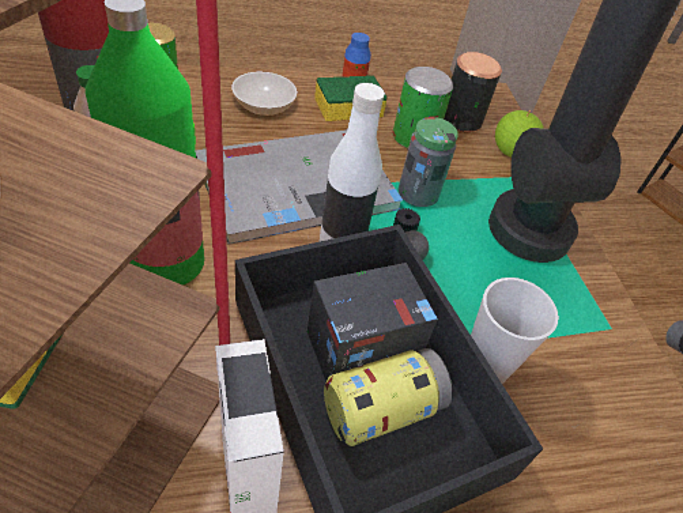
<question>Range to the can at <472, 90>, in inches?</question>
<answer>35 inches</answer>
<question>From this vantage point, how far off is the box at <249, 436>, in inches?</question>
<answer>15 inches</answer>
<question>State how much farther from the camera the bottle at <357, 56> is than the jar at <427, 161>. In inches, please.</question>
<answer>8 inches</answer>
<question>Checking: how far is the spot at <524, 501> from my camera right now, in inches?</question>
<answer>22 inches</answer>
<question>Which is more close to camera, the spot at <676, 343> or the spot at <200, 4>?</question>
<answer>the spot at <200, 4></answer>
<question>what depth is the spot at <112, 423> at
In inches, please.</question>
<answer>16 inches</answer>
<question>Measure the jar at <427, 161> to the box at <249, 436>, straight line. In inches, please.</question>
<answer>19 inches</answer>
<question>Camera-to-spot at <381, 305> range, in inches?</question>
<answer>22 inches</answer>
